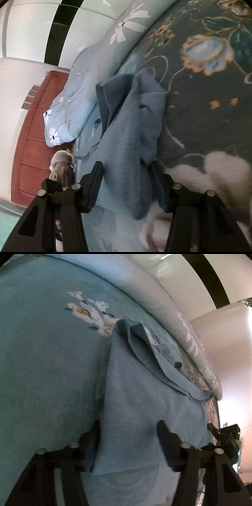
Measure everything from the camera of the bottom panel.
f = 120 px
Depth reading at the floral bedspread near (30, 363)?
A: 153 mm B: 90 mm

B: 90 mm

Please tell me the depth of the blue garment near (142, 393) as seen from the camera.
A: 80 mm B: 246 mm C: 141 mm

C: 141 mm

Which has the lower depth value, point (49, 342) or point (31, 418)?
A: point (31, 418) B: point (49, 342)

A: point (31, 418)

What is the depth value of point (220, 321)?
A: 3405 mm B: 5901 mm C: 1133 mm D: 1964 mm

D: 1964 mm

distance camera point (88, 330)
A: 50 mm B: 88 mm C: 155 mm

C: 155 mm

